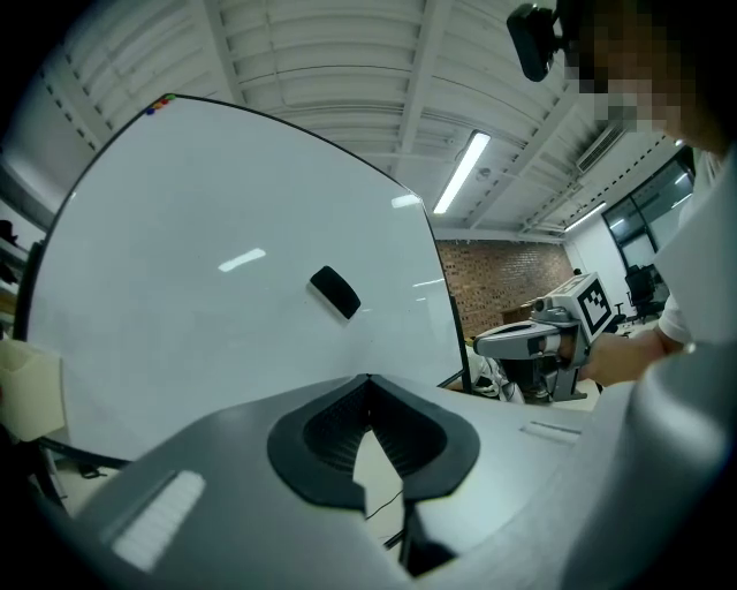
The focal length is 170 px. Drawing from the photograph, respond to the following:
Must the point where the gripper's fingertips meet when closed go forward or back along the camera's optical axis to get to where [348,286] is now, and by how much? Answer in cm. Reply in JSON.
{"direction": "forward", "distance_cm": 25.3}

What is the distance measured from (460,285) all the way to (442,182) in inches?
71.02

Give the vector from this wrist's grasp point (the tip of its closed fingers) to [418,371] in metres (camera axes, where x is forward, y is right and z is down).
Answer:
(0.362, 0.136, 0.177)

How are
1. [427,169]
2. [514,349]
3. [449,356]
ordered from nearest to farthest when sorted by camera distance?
[514,349] < [449,356] < [427,169]

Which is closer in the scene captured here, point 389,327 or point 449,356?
point 389,327

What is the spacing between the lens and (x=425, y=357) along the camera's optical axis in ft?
1.673

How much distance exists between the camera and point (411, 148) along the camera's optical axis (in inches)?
67.99

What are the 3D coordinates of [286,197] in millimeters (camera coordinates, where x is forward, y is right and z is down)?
(364, -199, -229)

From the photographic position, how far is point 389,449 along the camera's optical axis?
80mm

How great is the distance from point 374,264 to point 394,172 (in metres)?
2.237

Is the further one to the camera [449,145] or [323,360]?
[449,145]

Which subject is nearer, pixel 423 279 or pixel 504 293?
pixel 423 279

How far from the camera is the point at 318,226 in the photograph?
0.402 meters

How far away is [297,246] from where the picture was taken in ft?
1.152

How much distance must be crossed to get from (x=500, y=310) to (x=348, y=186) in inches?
141.56

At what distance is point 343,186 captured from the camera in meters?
0.512

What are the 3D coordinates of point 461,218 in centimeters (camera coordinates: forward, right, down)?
(338.1, 201.1, -163.6)

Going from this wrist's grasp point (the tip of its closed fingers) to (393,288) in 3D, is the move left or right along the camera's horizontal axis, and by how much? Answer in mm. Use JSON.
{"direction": "right", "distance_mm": 63}

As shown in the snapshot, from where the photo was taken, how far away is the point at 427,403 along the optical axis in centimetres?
6.9

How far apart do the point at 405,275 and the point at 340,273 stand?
255 mm

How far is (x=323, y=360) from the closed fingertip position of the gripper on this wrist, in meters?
0.237

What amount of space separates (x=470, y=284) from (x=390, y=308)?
3.175 meters

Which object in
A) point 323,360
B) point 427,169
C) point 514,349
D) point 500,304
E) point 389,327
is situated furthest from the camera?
point 500,304

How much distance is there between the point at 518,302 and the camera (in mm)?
2985

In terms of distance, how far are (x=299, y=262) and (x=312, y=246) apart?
0.055 meters

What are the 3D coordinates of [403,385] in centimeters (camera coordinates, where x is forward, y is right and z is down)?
(9.1, 2.0, 5.3)

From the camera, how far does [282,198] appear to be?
14.02 inches
